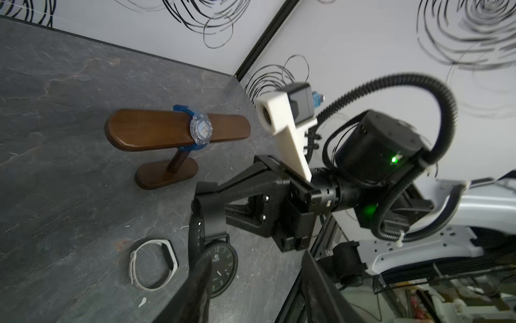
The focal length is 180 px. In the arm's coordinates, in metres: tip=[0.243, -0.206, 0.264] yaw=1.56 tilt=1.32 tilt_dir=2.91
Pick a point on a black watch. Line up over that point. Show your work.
Black watch: pixel (208, 237)
Spot straight below the gripper: (130, 316)
Gap right in the image ≈ -0.004 m
Gap up in the image ≈ 0.032 m
Image right, in the arm's axes = (cos(yaw), sin(yaw)) = (cos(1.56), sin(1.56)) = (0.011, 1.000)
Image up, in the arm's axes = (-sin(yaw), cos(yaw)) = (-1.000, 0.011)
Move = gap right * image right + gap up * image up = -0.004 * (0.011, 1.000) + 0.032 * (-1.000, 0.011) = (-0.032, -0.004) m
Goal = tip + move = (0.243, -0.206) + (-0.032, -0.004) = (0.211, -0.210) m
Length of the move = sqrt((-0.032)^2 + (-0.004)^2) = 0.032 m
Lined up already (within 0.02 m)? 0.032 >= 0.02, so no
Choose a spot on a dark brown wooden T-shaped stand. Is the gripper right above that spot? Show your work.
Dark brown wooden T-shaped stand: pixel (138, 130)
Spot straight below the gripper: (130, 316)
Gap right in the image ≈ -0.091 m (measured parallel to the ground, though from here the point appears right of the landing spot)
Gap up in the image ≈ 0.144 m
Image right, in the arm's axes = (cos(yaw), sin(yaw)) = (cos(1.56), sin(1.56)) = (0.011, 1.000)
Image up, in the arm's axes = (-sin(yaw), cos(yaw)) = (-1.000, 0.011)
Move = gap right * image right + gap up * image up = -0.091 * (0.011, 1.000) + 0.144 * (-1.000, 0.011) = (-0.145, -0.089) m
Goal = tip + move = (0.243, -0.206) + (-0.145, -0.089) = (0.098, -0.295) m
Length of the move = sqrt((-0.145)^2 + (-0.089)^2) = 0.170 m
Lined up (within 0.02 m)? 0.170 >= 0.02, so no
